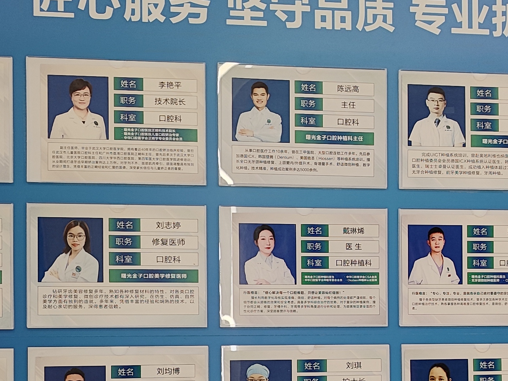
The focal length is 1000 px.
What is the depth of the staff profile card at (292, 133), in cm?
179.0
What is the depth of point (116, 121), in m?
1.75
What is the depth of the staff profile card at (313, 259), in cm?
178.6
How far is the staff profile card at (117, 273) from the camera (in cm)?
173.5
